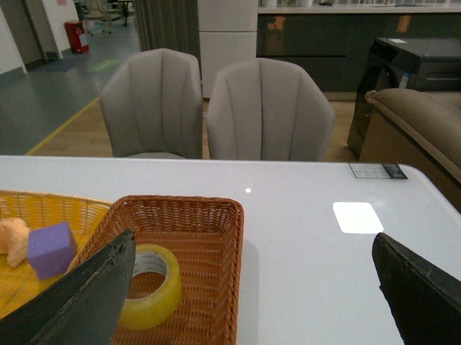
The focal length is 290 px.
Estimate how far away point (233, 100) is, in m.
0.979
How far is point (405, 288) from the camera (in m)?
0.082
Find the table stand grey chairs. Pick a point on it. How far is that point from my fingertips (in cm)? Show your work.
Where the fingertips would meet: pixel (253, 240), depth ~ 10.0 cm
Table stand grey chairs: pixel (217, 108), depth ~ 93.2 cm
Forward = object depth - fingertip depth = 93.2 - 10.0 = 83.2 cm
Right of the fingertips ~ -5.2 cm
Down from the fingertips ~ -24.3 cm
Straight-line distance = sqrt(forward**2 + right**2 + down**2) = sqrt(83.2**2 + (-5.2)**2 + (-24.3)**2) = 86.8 cm
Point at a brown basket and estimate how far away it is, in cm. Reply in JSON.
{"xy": [209, 208], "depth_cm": 54.3}
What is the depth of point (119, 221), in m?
0.532
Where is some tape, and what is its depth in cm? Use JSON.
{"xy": [150, 285], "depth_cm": 45.6}
